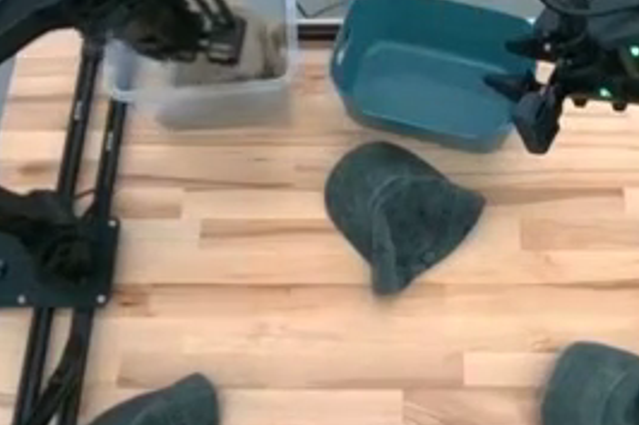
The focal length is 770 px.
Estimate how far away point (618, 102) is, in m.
0.709
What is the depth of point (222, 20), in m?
0.824
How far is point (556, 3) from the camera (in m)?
0.694
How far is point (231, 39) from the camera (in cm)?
82.0
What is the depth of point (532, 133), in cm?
69.7
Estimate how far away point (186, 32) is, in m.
0.832
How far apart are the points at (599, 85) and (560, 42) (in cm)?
6.5
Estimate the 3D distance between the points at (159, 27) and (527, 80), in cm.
37.5
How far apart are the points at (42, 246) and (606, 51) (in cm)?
67.2
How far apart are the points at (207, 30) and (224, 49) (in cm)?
2.9
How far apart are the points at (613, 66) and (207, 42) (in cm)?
42.3
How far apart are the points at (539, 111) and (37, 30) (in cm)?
45.0
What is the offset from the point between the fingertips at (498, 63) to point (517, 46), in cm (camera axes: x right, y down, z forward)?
2.0, -1.8, 0.0
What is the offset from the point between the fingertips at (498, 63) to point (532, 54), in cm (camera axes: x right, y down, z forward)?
3.5, -1.0, 0.0
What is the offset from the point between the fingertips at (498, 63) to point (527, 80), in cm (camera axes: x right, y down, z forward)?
1.7, 2.4, -7.8
